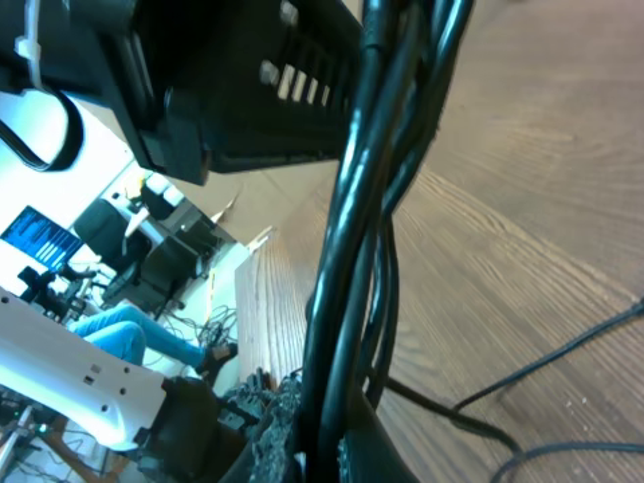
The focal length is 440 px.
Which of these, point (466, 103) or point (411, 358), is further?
point (466, 103)

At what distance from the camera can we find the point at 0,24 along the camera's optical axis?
0.114m

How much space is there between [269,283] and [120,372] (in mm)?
435

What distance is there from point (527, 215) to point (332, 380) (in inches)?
17.50

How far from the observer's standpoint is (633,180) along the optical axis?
393 mm

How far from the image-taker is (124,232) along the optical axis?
3.670 metres

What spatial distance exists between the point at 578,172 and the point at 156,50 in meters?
0.461

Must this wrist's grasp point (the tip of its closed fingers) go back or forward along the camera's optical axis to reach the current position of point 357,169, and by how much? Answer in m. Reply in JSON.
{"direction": "back", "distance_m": 0.025}

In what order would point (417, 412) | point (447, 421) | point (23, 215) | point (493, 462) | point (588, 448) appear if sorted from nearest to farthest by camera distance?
1. point (588, 448)
2. point (493, 462)
3. point (447, 421)
4. point (417, 412)
5. point (23, 215)

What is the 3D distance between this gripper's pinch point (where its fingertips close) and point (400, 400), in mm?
356

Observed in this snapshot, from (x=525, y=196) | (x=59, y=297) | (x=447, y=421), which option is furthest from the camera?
(x=59, y=297)

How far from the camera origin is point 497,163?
55.3cm

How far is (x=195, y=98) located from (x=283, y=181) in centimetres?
82.4

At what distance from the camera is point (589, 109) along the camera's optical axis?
1.625 ft

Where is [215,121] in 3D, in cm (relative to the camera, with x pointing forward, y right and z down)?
(11.5, -2.8, -3.2)

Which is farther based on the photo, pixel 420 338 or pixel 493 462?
pixel 420 338

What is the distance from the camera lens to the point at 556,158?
0.482m

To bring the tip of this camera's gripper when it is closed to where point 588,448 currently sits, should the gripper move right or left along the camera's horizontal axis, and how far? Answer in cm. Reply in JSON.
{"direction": "right", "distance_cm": 17.6}

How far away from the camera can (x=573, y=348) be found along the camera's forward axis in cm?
33.4

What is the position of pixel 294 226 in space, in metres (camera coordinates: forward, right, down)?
(0.900, -0.056, -0.032)

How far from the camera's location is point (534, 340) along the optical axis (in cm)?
36.2

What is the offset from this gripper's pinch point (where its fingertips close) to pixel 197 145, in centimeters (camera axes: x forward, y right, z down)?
(3.2, -3.8, -6.2)

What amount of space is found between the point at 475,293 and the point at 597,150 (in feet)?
0.653

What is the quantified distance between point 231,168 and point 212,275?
12.034 ft

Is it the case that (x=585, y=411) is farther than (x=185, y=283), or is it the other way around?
(x=185, y=283)

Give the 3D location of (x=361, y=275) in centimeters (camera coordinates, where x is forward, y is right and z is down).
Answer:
(7.3, 0.7, 0.6)

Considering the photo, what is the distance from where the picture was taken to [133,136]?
131 millimetres
